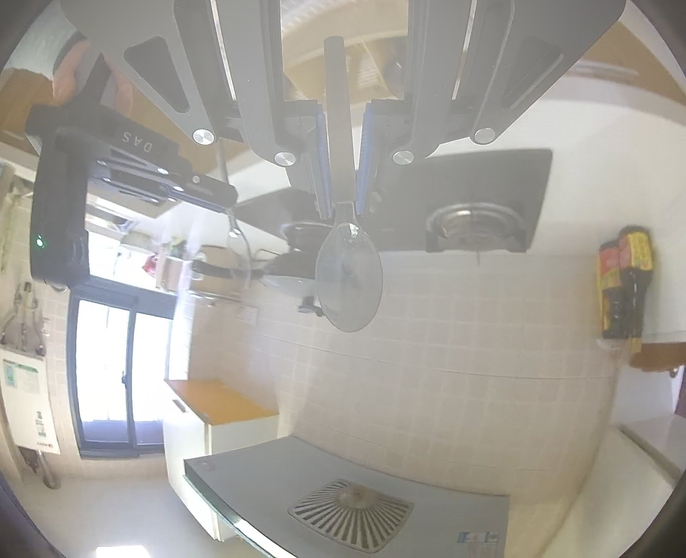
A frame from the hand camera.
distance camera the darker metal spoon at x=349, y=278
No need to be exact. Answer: I'd say 15 centimeters.
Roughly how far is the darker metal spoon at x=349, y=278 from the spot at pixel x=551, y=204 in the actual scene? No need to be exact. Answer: It comes to 47 centimeters.
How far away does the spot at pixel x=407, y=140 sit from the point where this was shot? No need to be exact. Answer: The spot at pixel x=407, y=140 sits about 7 centimeters away.
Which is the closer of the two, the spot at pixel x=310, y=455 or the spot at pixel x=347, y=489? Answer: It's the spot at pixel x=347, y=489.
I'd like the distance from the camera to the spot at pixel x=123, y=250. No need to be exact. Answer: Roughly 108 centimeters from the viewpoint.
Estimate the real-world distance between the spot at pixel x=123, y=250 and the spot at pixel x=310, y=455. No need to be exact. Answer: My estimate is 139 centimeters.
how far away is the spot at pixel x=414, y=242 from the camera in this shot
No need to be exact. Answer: Roughly 70 centimeters.
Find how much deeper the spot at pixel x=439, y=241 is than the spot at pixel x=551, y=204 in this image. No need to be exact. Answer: Approximately 19 centimeters.
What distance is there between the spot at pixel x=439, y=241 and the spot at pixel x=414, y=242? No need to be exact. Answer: Best guess: 14 centimeters.
